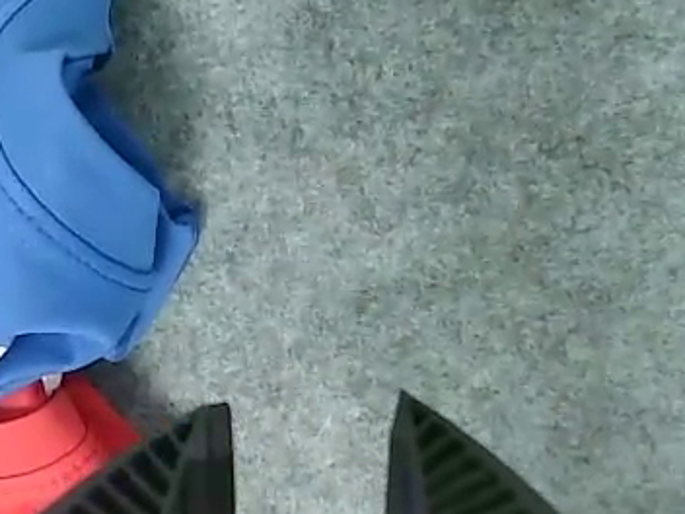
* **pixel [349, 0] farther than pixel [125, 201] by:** 51mm
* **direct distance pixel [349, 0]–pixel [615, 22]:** 74mm
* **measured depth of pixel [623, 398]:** 261mm
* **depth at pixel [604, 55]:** 253mm
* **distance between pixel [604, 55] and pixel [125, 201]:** 141mm
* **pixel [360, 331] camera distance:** 259mm
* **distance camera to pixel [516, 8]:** 252mm
